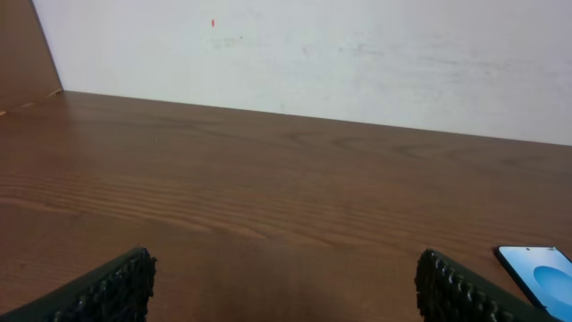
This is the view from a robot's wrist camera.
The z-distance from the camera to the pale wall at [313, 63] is 570 mm.
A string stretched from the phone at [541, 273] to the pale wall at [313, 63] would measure 464 mm.
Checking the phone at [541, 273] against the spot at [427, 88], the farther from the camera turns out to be the spot at [427, 88].
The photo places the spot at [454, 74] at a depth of 554 mm.
